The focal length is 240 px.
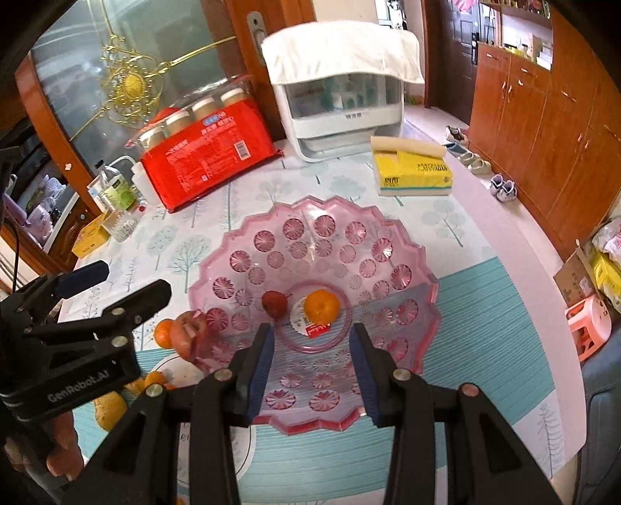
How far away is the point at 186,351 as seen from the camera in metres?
0.244

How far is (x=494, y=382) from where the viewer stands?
197 mm

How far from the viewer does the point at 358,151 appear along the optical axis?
1.552 ft

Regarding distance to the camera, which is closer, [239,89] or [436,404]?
[436,404]

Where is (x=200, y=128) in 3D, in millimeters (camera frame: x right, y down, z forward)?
(-233, -290, 394)

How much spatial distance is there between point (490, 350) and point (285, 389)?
24.9cm

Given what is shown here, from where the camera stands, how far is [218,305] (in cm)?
27.3

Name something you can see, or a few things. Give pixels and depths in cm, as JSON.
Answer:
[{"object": "pink bowl", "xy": [392, 241], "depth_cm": 26.8}, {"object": "small red fruit", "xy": [274, 304], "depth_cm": 28.1}]

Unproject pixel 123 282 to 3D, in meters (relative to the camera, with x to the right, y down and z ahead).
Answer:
(-0.405, 0.032, 0.394)

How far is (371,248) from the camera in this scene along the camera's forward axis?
0.288 meters

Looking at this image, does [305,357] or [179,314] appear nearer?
[305,357]

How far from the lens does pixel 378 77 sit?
1.101 ft

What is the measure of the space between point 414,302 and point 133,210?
2.399ft

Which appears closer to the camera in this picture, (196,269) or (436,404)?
(436,404)

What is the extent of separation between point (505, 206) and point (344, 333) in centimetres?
168.7

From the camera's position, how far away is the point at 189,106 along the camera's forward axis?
378mm

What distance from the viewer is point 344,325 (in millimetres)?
279

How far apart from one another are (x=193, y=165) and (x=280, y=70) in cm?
26.7
